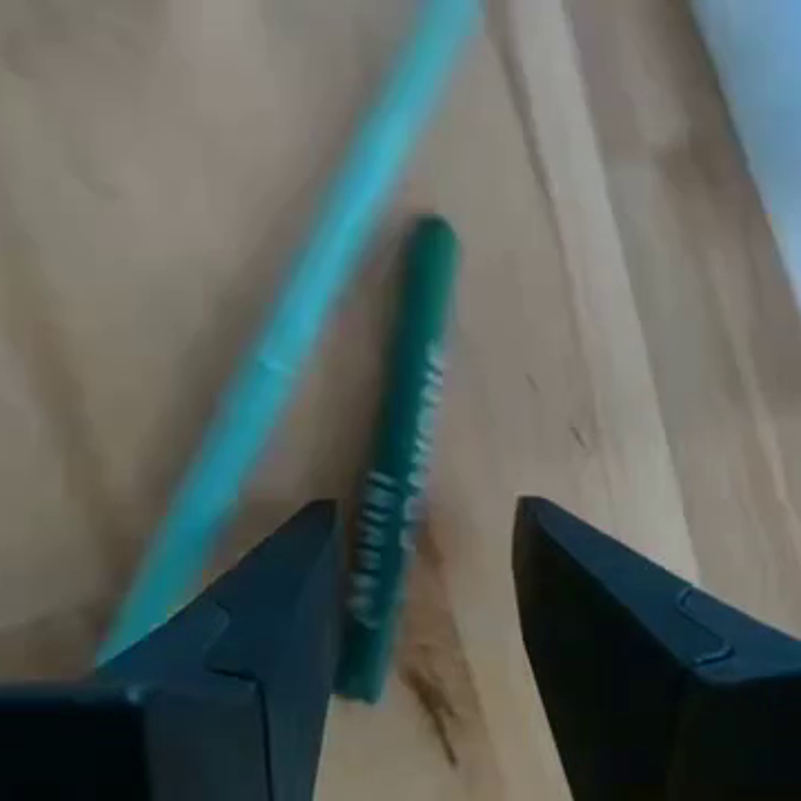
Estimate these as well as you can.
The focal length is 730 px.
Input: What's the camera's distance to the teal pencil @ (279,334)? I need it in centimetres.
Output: 10.8 cm.
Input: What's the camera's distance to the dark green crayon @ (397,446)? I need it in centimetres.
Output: 11.0 cm.
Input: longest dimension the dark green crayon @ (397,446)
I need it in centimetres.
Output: 7.5 cm.
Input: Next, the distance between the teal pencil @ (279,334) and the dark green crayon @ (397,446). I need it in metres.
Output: 0.024 m.
